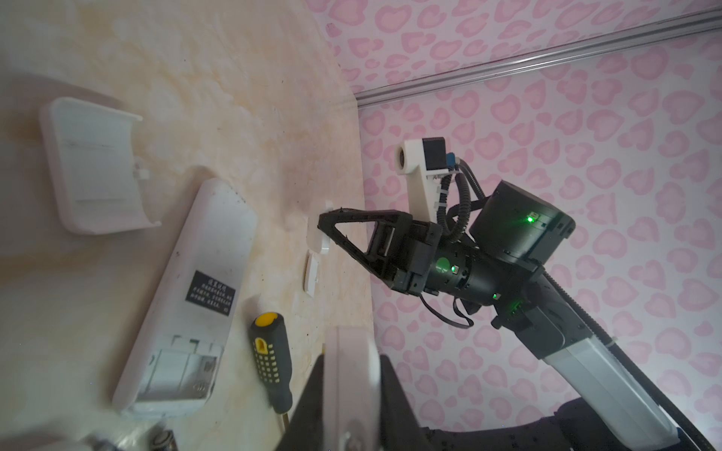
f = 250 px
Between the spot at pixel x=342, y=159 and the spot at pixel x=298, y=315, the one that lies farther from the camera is the spot at pixel x=342, y=159.
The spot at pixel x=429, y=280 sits 25 centimetres from the camera.
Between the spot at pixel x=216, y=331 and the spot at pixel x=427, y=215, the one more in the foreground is the spot at pixel x=216, y=331.
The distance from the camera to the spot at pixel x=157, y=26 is 16 centimetres.
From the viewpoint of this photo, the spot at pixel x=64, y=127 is 11 centimetres away.
